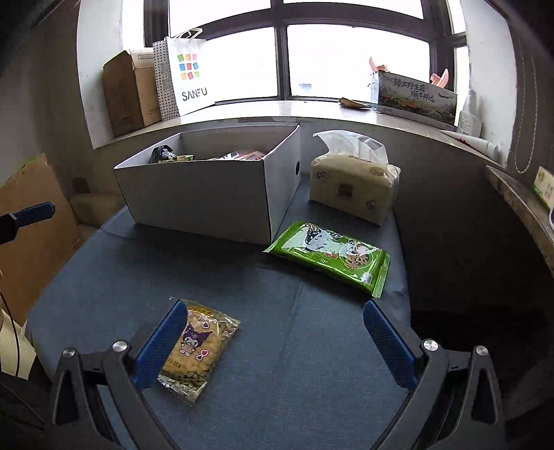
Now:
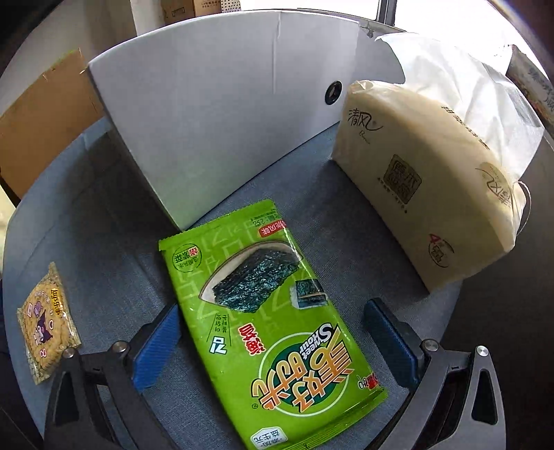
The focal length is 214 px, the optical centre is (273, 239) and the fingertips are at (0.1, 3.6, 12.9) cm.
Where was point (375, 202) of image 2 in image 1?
[338, 206]
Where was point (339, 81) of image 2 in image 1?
[298, 161]
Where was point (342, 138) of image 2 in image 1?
[314, 187]
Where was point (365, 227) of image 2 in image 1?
[340, 216]
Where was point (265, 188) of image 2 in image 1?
[292, 217]
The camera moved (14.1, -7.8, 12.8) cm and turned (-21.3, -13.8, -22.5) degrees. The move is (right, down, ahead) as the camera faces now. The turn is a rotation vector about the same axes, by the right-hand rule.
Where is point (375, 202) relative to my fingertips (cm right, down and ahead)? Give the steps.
Same point in image 1: (338, 206)
Lens distortion: small
Without the rotation = (338, 206) rotated by (21.3, 13.8, 22.5) degrees = (440, 155)
Shift in x = 440 - 375 = 65 px
Pixels from centre = 440 - 273 = 167 px
Depth = (focal length · move right - pixels from centre · move ahead) / shift = (214 · 14.1 - 167 · 12.8) / 65 = (3017.4 - 2137.6) / 65 = 879.8 / 65 = 13.5 cm
Right of the camera ≈ 7.1 cm
Down from the camera ≈ -2.6 cm
From the fingertips = (right, down, depth) - fingertips = (7.1, -2.6, 13.5) - (0.1, 3.6, 12.9) = (7.0, -6.2, 0.6) cm
If I closed now, would that point be between the fingertips? no
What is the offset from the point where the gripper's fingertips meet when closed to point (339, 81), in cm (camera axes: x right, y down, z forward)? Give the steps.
Same point in image 1: (298, 161)
Lens distortion: too large to triangulate
Estimated depth ≈ 14.5 cm
Right of the camera ≈ 5.9 cm
Down from the camera ≈ -14.1 cm
From the fingertips = (right, down, depth) - fingertips = (5.9, -14.1, 14.5) - (0.1, 3.6, 12.9) = (5.8, -17.7, 1.6) cm
If I closed now, would that point be between the fingertips? no
